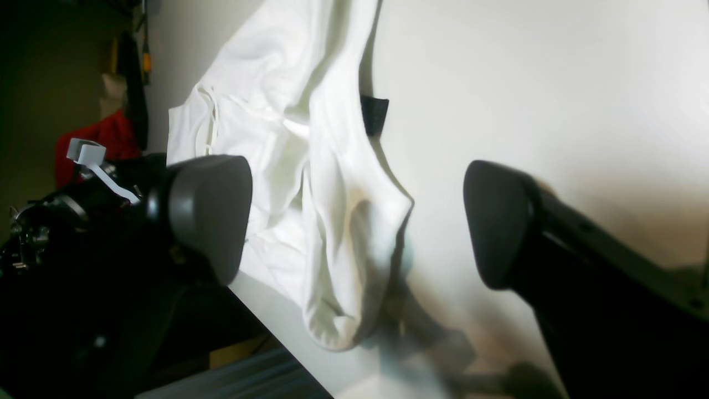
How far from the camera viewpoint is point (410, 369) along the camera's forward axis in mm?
156

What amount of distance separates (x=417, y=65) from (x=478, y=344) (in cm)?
12.6

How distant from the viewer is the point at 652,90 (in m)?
0.08

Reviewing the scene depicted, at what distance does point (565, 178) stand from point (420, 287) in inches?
3.11

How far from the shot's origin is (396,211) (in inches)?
6.00

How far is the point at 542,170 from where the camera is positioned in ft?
0.35

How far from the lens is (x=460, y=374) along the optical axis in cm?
13.5

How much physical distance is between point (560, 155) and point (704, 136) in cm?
3.3

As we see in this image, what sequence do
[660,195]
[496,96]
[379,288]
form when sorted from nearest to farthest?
[660,195], [496,96], [379,288]

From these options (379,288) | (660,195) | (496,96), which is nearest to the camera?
(660,195)

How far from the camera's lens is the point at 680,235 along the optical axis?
0.268 ft

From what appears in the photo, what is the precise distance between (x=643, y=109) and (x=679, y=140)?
1.2 cm

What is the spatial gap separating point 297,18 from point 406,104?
11.4 cm

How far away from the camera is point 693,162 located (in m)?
0.08

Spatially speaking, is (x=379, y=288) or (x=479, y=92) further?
(x=379, y=288)

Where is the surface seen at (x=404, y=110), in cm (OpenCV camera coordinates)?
(2.4, -4.4, 14.8)

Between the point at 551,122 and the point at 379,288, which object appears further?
the point at 379,288

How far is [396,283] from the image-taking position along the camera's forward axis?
159 mm

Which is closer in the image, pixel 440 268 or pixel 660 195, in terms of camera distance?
pixel 660 195

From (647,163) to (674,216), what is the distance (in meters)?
0.02

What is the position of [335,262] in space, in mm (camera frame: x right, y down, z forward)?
(-11, 36, 174)

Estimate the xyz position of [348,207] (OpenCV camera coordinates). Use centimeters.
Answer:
(-0.4, 0.4, 17.7)

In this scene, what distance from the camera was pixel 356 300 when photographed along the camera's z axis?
168mm
